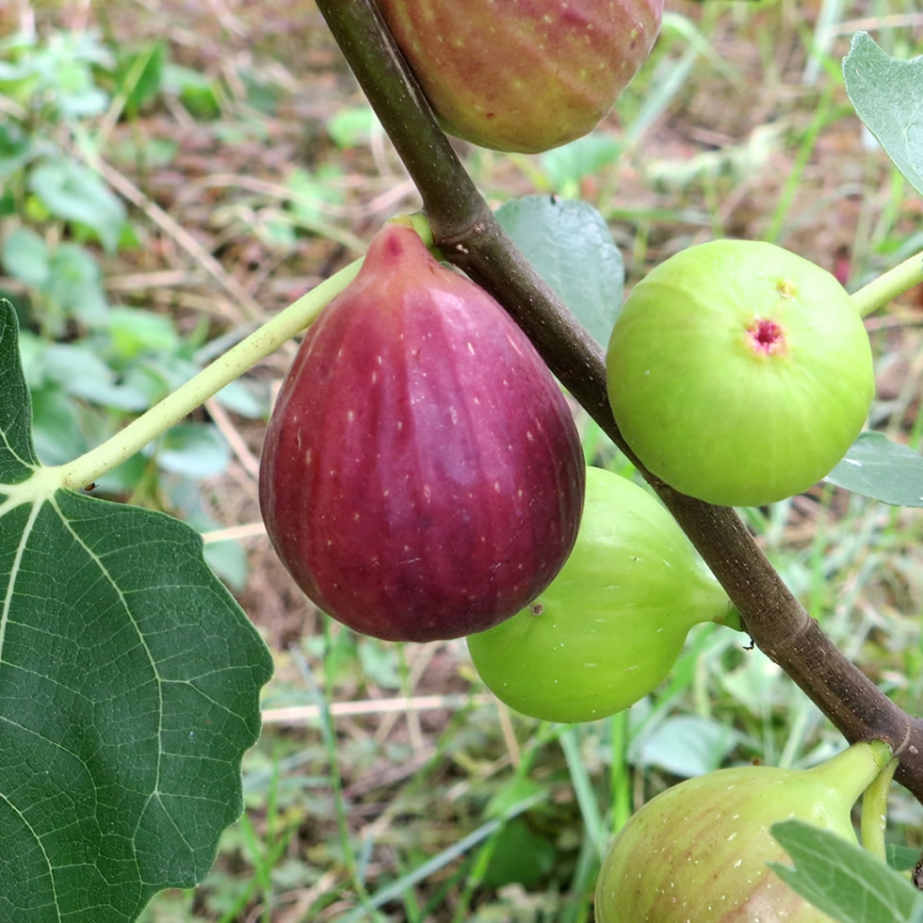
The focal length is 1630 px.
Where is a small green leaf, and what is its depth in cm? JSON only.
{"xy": [570, 256], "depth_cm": 33.8}
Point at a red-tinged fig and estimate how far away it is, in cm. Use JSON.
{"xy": [418, 454], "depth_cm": 22.3}
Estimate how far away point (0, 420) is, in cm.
26.4
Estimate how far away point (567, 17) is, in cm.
22.9
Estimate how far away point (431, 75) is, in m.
0.234
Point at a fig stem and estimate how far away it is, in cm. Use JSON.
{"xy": [202, 383], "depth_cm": 23.8}
